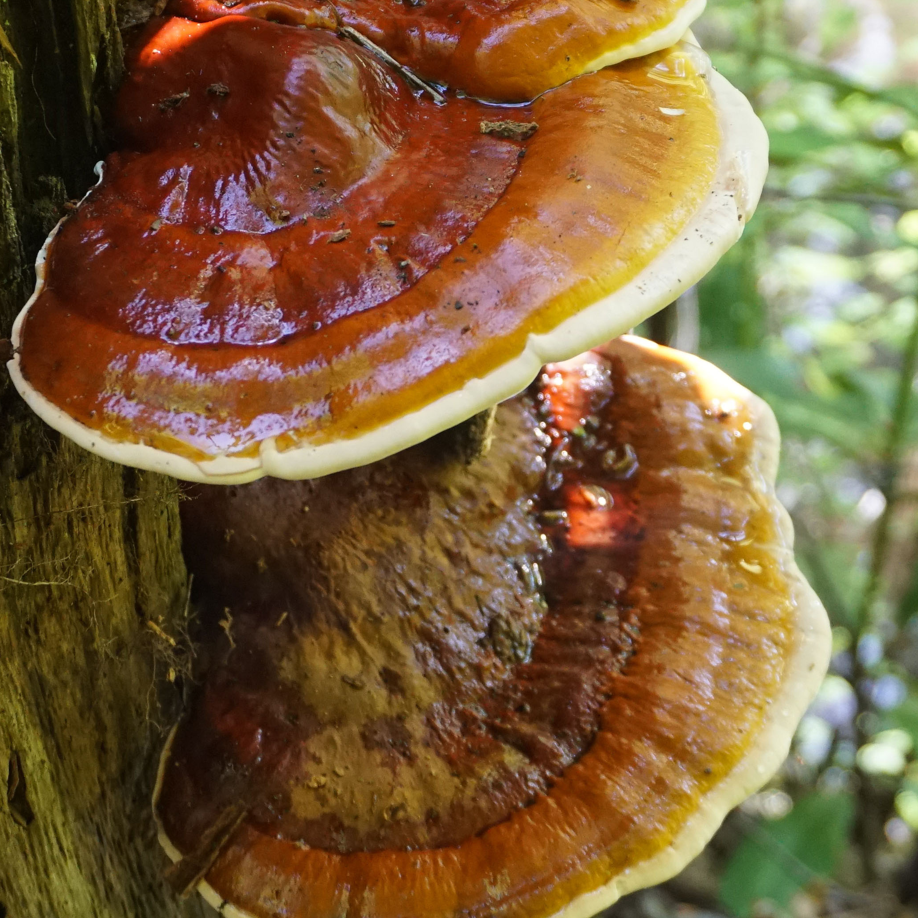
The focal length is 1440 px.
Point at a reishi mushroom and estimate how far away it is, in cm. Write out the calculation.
Location: (362, 246)
Opposite edges: (17, 329), (763, 149)
Span in the image = sqrt((763 - 17)**2 + (329 - 149)**2) = 767 px
Actual span ~ 14.0 cm
Depth = focal length * actual span / span in the image = 1440 * 14.0 / 767 = 26.3 cm
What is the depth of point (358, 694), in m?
0.332
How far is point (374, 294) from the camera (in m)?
0.255
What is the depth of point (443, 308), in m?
0.250
